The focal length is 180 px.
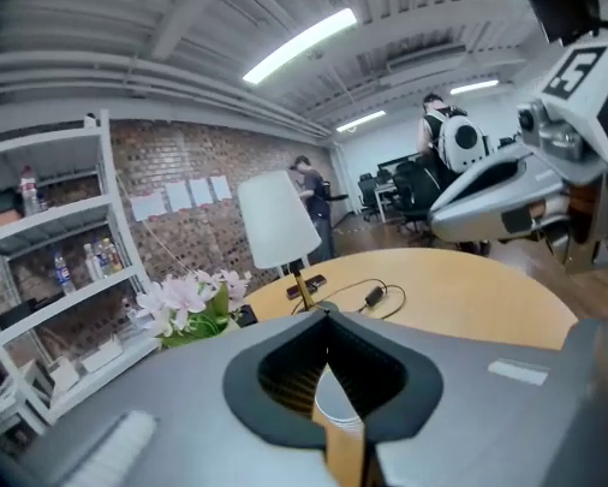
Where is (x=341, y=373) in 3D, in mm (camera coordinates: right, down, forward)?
(20, 77, 95)

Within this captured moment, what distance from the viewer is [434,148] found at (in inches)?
42.76

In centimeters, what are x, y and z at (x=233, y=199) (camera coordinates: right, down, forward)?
(-91.0, -55.5, 222.2)

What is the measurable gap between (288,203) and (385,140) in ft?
16.817

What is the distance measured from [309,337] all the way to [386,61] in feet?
12.764

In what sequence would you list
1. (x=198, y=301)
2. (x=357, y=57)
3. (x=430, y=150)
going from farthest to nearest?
(x=357, y=57), (x=430, y=150), (x=198, y=301)

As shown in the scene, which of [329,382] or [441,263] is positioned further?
[441,263]

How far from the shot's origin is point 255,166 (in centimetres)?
259.8

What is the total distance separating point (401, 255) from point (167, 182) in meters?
2.047

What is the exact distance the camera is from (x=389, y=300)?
43.5cm

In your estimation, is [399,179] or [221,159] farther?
[399,179]

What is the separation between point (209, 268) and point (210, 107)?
2.091 m

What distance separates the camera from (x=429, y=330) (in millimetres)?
296

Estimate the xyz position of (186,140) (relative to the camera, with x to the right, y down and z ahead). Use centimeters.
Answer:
(-136.4, -112.7, 168.9)

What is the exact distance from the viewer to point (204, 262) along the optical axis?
181.1 centimetres

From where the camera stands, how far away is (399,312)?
38.1 centimetres

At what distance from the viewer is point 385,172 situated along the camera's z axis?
14.017 ft

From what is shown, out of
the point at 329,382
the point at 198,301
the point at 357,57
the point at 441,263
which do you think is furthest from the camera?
the point at 357,57

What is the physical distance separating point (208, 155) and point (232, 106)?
2.501 feet

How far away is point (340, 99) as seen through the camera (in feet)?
9.378

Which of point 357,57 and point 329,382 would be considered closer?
point 329,382

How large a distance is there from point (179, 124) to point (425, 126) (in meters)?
2.489

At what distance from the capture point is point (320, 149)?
16.035ft
